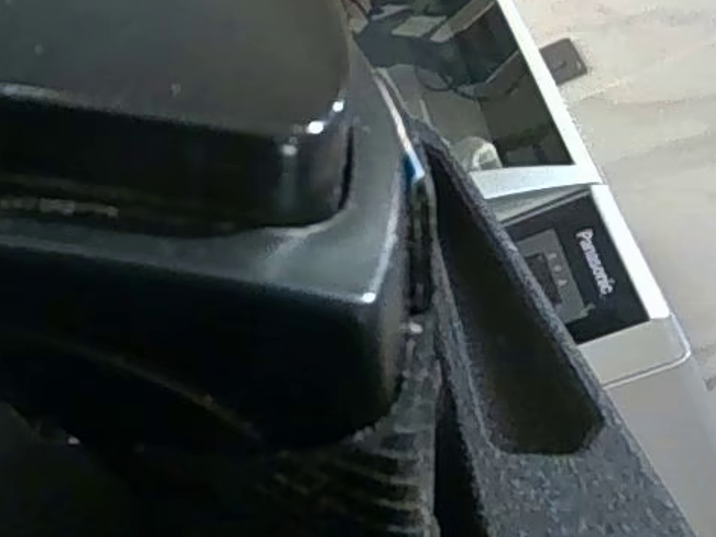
The spot at (672, 28) is farther from the camera than the spot at (568, 217) by 71.9cm.
The spot at (642, 72) is farther from the camera than the spot at (46, 84) by 115.7cm.
The spot at (612, 44) is farther from the camera than the spot at (596, 273) by 78.0cm.
The spot at (610, 308) is at a depth of 47.7cm.
